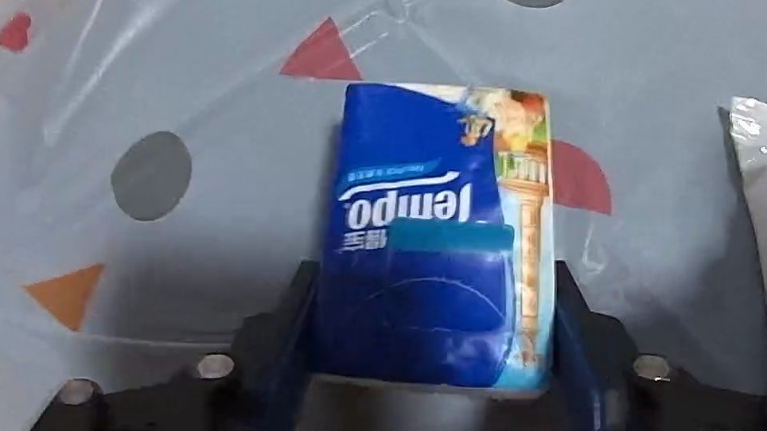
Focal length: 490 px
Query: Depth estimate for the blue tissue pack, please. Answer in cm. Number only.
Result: 10.2
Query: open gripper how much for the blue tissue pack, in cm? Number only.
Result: 5.1
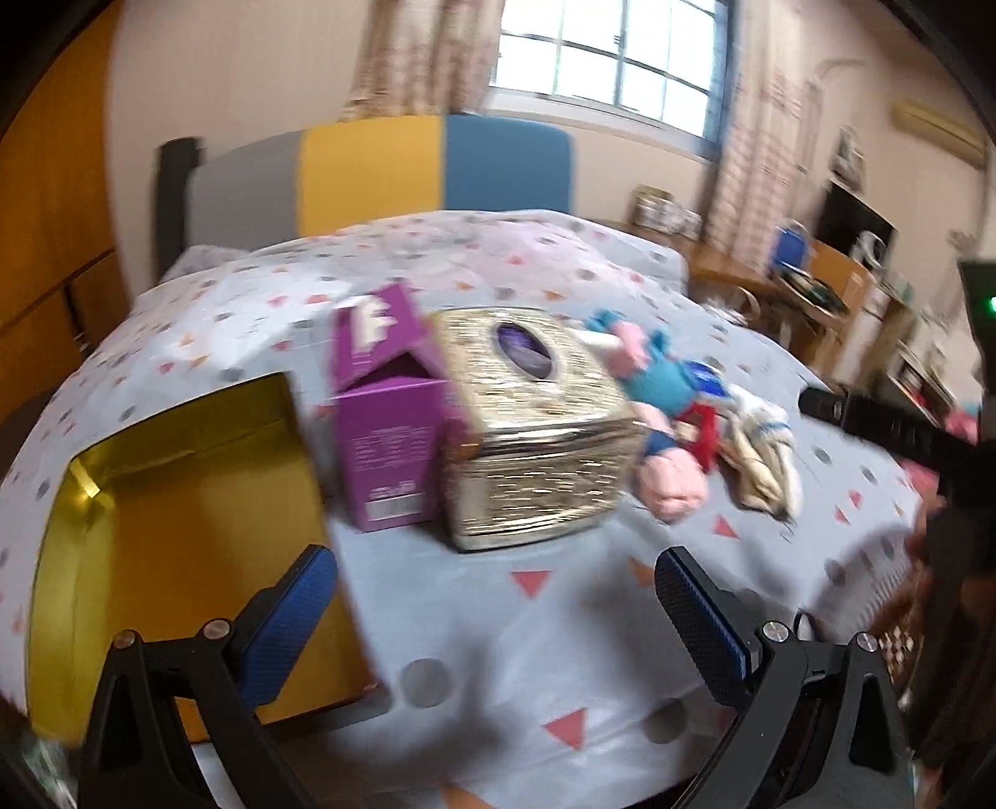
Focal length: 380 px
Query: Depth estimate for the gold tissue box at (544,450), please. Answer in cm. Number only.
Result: 21.2
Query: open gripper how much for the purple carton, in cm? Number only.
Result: 6.0
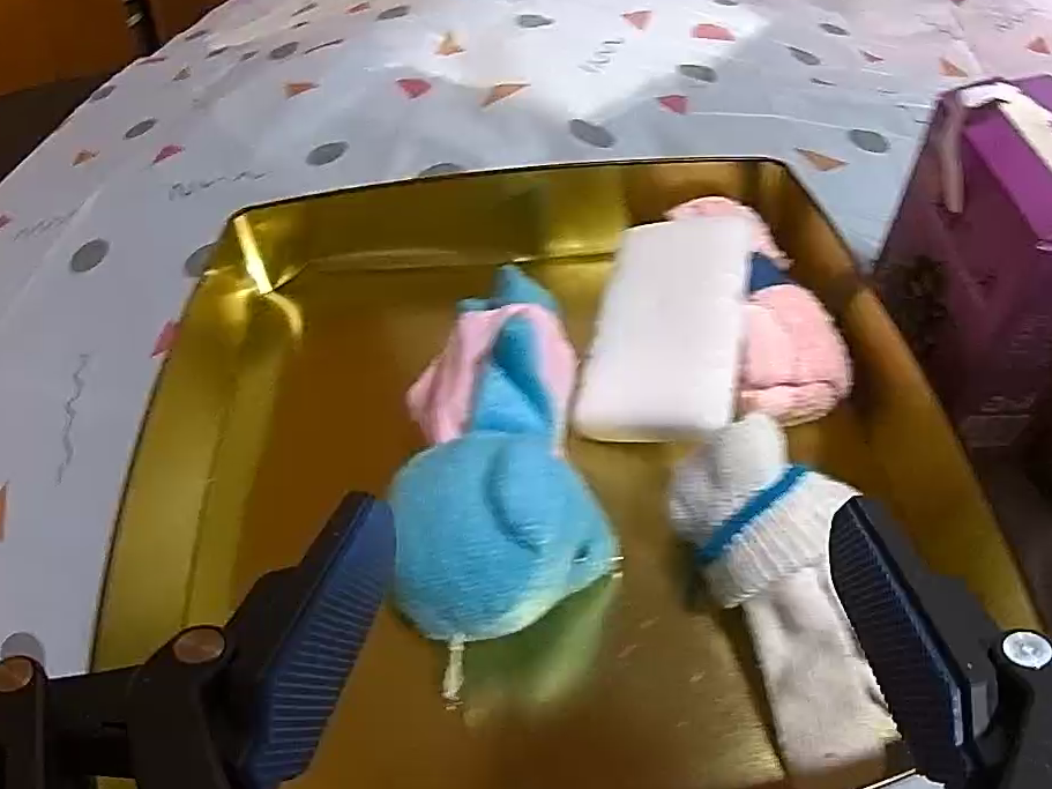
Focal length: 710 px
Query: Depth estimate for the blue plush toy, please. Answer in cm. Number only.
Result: 17.8
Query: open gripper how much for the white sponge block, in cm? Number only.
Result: 5.9
